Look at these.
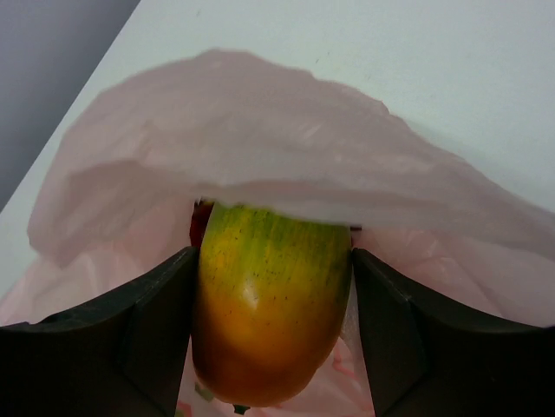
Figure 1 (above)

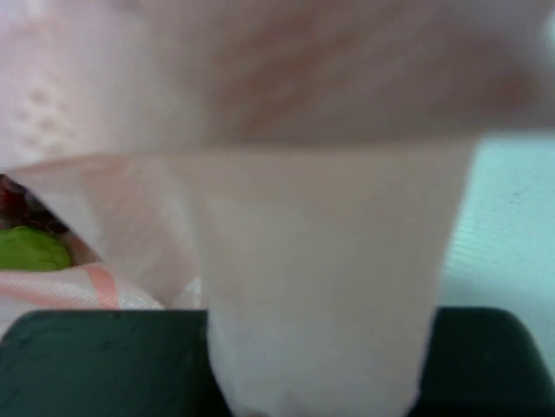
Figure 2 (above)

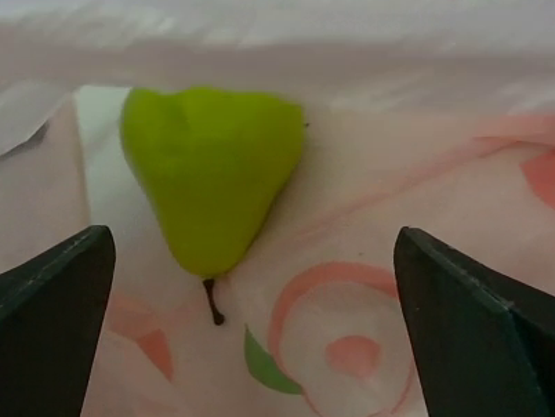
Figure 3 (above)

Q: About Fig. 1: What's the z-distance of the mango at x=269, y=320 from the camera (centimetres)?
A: I'd say 10.6 cm.
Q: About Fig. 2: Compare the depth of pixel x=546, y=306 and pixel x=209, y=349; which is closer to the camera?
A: pixel x=209, y=349
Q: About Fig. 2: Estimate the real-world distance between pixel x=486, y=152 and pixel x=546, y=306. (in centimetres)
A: They're about 8.1 cm apart.
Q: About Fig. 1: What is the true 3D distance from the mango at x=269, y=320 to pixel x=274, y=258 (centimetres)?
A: About 2.0 cm.
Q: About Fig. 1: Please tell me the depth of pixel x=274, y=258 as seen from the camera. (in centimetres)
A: 11.3 cm, roughly.
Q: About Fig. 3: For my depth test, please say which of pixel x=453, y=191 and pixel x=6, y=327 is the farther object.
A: Looks like pixel x=453, y=191.
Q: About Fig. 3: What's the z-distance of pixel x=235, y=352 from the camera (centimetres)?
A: 21.7 cm.
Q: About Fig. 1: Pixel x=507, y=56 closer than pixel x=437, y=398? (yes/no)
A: no
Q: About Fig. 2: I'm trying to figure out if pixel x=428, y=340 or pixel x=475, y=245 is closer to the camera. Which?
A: Pixel x=428, y=340, I think.
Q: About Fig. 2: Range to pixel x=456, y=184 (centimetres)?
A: Approximately 18.7 cm.
